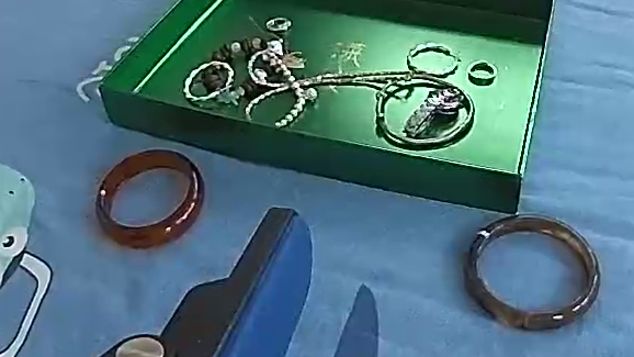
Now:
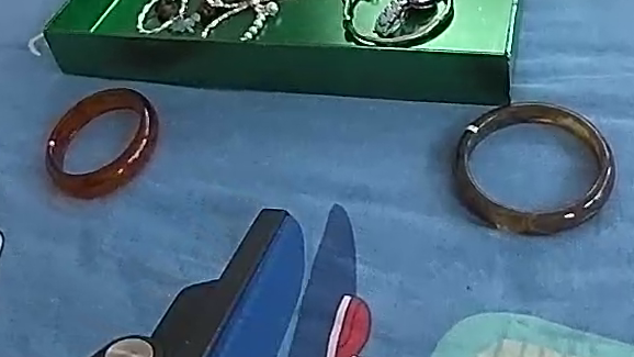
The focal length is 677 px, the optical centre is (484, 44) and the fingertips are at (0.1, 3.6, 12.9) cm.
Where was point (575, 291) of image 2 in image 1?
out of view
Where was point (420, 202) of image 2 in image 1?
[435, 292]
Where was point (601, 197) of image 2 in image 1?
[586, 303]
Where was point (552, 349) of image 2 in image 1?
out of view
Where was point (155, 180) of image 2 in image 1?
[199, 242]
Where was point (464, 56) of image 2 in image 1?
[484, 171]
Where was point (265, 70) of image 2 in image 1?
[303, 154]
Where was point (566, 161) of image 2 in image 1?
[560, 270]
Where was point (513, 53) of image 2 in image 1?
[525, 166]
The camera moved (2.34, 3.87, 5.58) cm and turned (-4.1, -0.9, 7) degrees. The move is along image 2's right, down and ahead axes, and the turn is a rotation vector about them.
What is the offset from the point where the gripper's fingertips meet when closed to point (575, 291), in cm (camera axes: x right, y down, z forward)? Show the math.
Same point in image 1: out of view, so can't triangulate
Depth by eye ≈ 26.7 cm
Right of the camera ≈ 3.8 cm
Down from the camera ≈ 10.3 cm
Offset = (right, down, depth) - fingertips = (3.8, 10.3, 26.7) - (0.1, 3.6, 12.9) = (3.7, 6.7, 13.8) cm
Would closing now pinch that exact spot? no
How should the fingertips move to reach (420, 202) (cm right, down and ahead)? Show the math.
Same point in image 1: (435, 292)
Lens distortion: small
Without the rotation = (435, 292) rotated by (4.1, 0.9, -7) degrees = (474, 242)
Disparity in x = 474 - 420 = 54 px
Pixels from centre = 474 - 484 = -10 px
Depth = (focal length × move right - pixels from centre × move ahead) / disparity = (677 × 2.34 - (-10) × 5.58) / 54 = (1584.18 - (-55.8)) / 54 = 1639.98 / 54 = 30.4 cm
Right of the camera ≈ -2.9 cm
Down from the camera ≈ 7.3 cm
Offset = (right, down, depth) - fingertips = (-2.9, 7.3, 30.4) - (0.1, 3.6, 12.9) = (-3.0, 3.7, 17.5) cm
Would closing now pinch that exact spot? no
